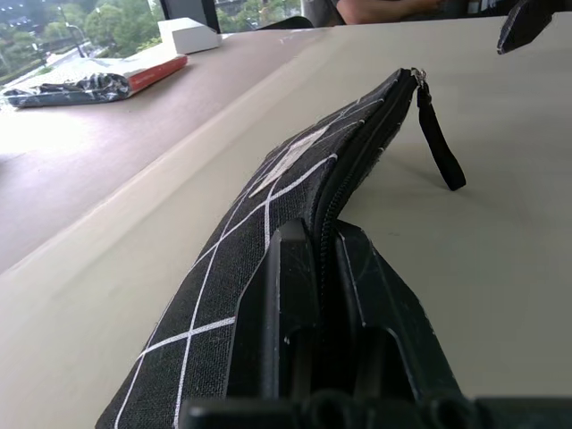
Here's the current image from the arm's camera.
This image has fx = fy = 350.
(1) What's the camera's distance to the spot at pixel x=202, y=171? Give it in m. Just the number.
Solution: 0.260
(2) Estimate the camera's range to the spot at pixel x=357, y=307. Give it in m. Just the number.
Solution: 0.064
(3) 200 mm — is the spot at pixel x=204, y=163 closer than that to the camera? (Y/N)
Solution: N
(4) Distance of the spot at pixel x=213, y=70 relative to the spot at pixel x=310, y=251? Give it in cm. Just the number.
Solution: 46.2
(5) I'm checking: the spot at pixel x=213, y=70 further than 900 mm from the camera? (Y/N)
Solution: N
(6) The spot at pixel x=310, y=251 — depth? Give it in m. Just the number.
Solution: 0.073
